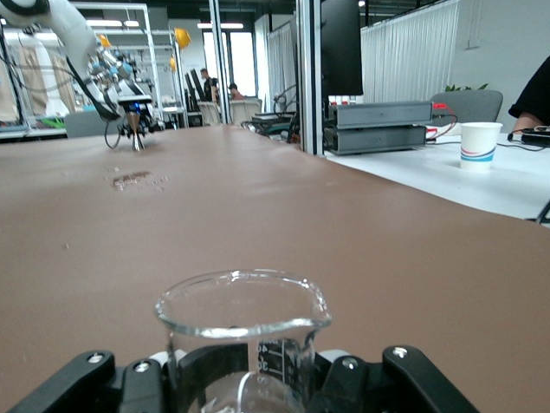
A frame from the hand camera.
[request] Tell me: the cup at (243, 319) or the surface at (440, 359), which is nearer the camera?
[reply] cup at (243, 319)
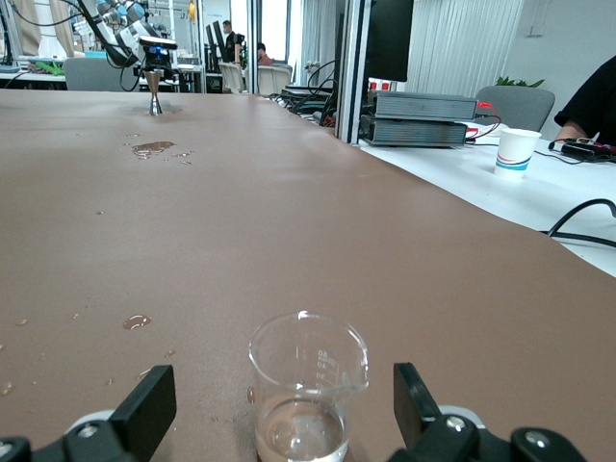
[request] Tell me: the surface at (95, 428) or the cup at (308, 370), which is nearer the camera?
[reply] surface at (95, 428)
